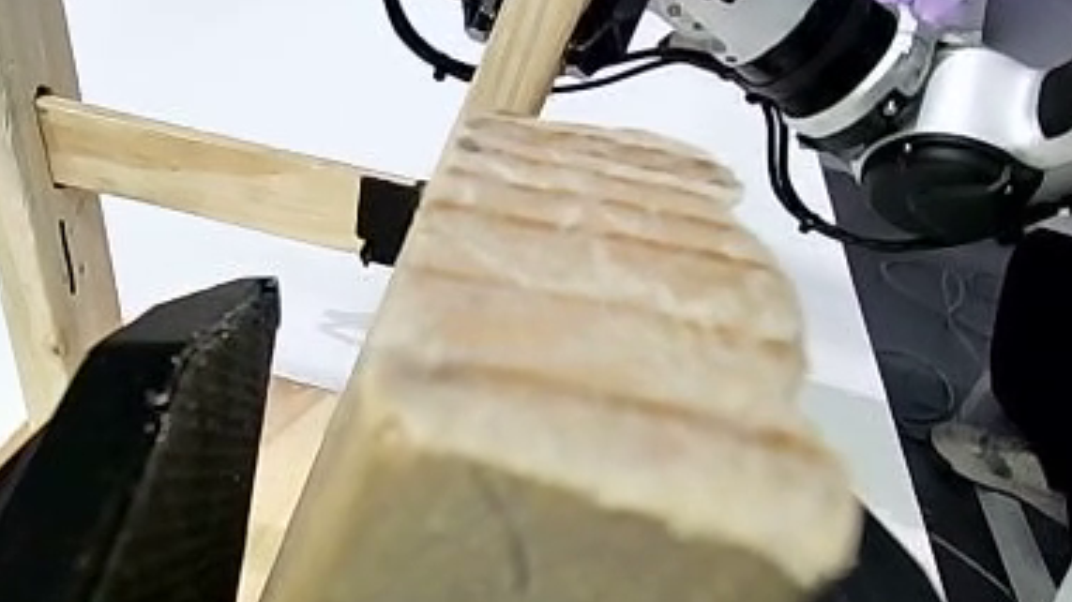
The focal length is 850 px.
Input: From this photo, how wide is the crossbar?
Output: 0.9 inches
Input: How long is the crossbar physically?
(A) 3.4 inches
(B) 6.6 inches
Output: A
